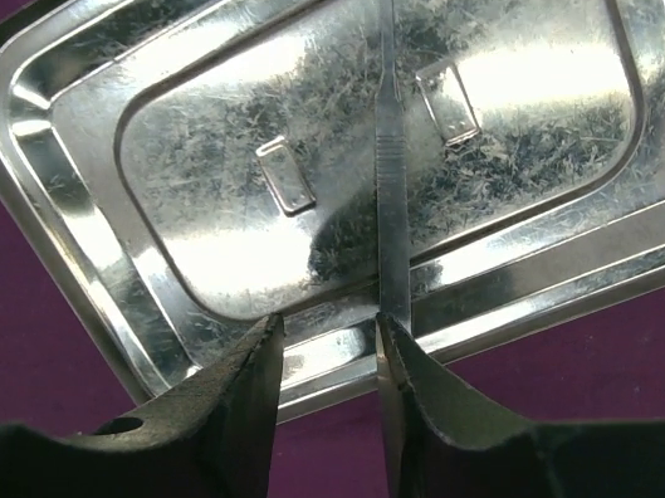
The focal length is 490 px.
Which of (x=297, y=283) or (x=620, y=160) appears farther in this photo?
(x=297, y=283)

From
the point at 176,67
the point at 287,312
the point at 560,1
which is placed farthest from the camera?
the point at 287,312

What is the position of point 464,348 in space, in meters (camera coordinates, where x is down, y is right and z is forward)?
(0.037, 0.049, 0.180)

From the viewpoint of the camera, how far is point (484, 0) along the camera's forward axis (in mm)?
147

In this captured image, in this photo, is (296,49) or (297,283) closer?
(296,49)

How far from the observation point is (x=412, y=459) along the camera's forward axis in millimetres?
67

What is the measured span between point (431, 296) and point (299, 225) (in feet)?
0.178

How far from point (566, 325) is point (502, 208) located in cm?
5.1

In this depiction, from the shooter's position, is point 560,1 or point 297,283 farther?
point 297,283

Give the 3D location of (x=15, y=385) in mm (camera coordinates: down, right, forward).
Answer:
(59, -138, 219)

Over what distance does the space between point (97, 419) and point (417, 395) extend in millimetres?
184

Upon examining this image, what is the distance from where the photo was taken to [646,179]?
0.156 meters

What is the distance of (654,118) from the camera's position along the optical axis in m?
0.150

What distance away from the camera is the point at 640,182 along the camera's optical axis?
15.6 cm

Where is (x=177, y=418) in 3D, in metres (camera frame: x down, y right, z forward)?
(0.026, -0.024, 0.077)

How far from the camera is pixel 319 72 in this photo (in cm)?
16.1

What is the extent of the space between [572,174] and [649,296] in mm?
54

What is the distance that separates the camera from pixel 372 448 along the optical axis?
202 mm

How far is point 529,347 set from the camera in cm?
17.9

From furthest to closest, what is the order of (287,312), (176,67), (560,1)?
(287,312), (176,67), (560,1)

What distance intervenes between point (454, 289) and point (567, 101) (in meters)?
0.074

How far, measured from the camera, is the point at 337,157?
169mm

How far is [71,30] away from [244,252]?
0.095 metres
